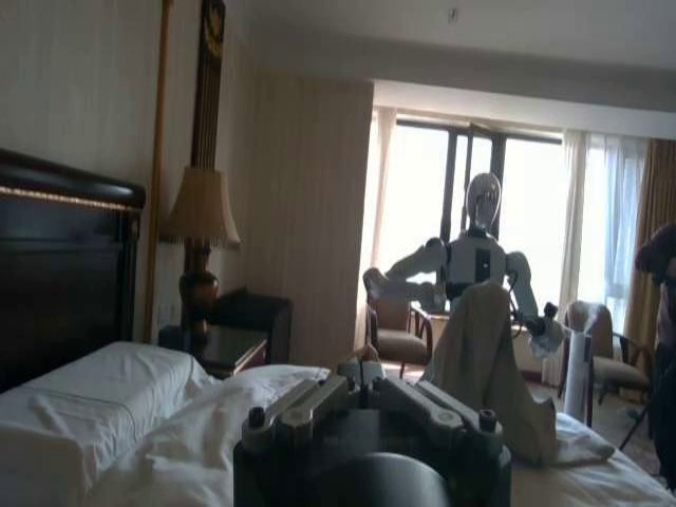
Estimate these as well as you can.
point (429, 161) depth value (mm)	4555
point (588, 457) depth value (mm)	1182
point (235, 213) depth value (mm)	3024
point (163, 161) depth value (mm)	1896
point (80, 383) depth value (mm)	1061
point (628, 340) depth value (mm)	3592
